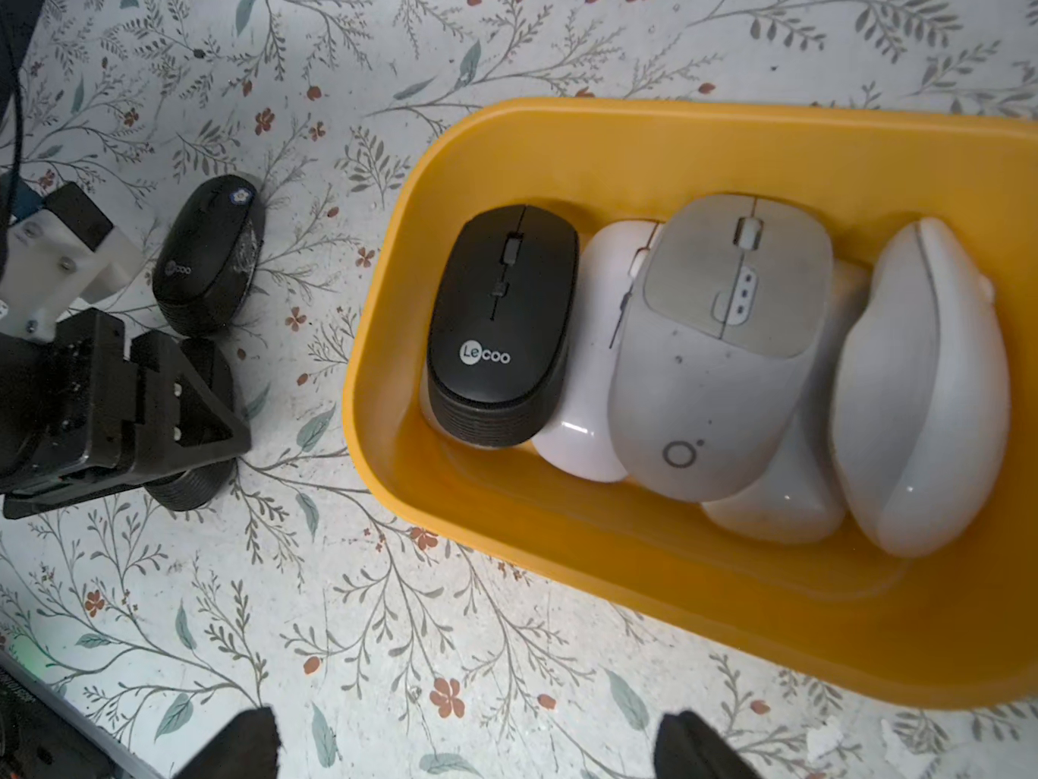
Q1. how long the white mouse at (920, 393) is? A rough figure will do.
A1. I'd put the white mouse at (920, 393) at 11 centimetres.

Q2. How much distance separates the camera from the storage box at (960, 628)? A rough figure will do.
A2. That's 16 centimetres.

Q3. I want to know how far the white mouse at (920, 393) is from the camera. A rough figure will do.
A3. Roughly 16 centimetres.

